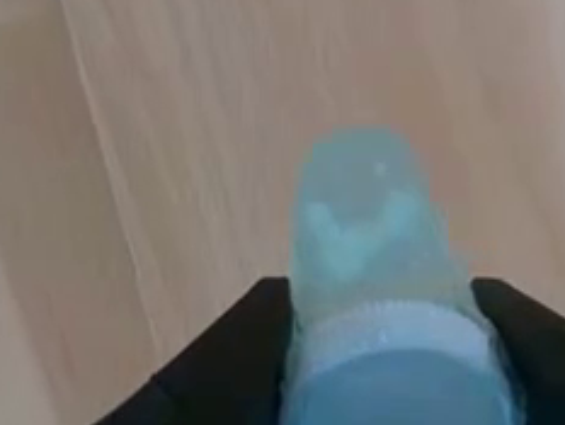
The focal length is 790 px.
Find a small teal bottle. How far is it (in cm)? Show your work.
Pixel: (401, 418)
Edge pixels: (297, 323), (493, 335)
Span in pixels = √((493 - 297)² + (335 - 323)²) = 196 px
True span ≈ 2.1 cm
Distance from the camera = focal length × true span / span in pixels = 790 × 2.1 / 196 = 8.5 cm
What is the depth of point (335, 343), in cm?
8.2
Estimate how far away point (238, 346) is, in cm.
7.8
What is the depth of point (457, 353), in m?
0.082
